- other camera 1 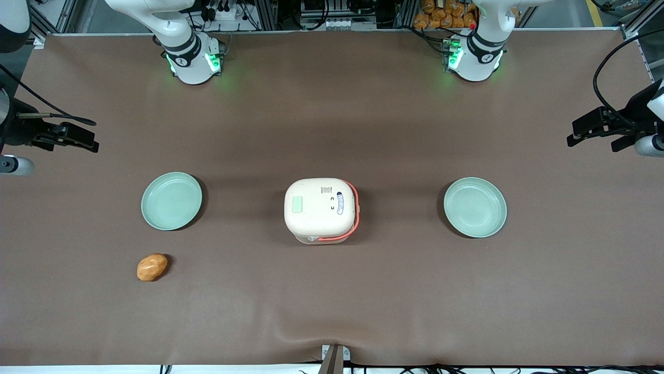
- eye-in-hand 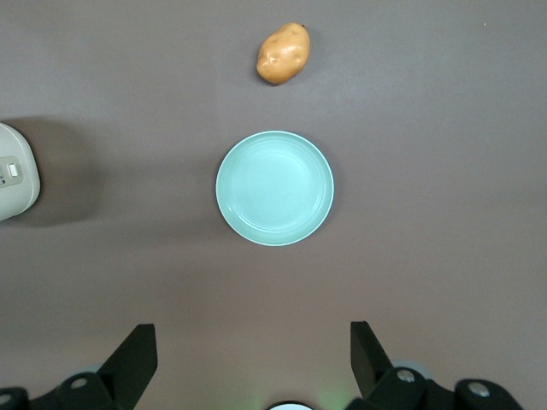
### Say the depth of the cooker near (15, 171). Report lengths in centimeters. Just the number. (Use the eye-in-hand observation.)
50.0

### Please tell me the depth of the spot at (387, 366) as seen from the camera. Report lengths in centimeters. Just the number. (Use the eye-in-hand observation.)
10.5

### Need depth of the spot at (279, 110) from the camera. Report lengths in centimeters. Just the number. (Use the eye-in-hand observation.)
54.1

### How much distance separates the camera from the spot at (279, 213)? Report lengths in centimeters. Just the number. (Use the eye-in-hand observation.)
57.8

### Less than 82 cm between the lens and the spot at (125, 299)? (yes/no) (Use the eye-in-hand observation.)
Yes.

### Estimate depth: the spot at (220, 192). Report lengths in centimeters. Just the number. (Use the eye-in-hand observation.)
55.7

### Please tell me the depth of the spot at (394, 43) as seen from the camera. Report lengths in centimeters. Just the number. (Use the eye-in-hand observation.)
51.7

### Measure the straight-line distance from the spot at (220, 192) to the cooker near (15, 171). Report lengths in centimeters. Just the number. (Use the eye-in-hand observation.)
31.1

